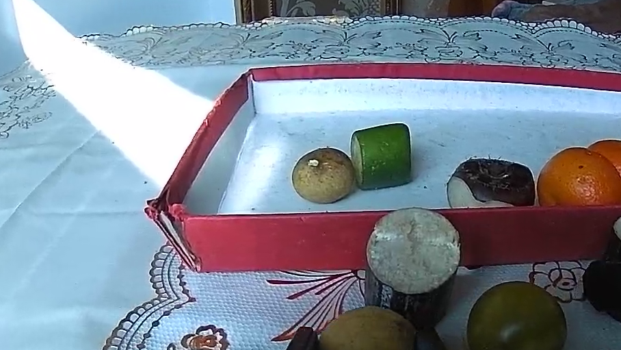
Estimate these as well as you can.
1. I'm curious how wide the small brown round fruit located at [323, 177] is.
About 3.0 cm.
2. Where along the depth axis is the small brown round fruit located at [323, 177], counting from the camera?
Roughly 24.4 cm from the viewpoint.
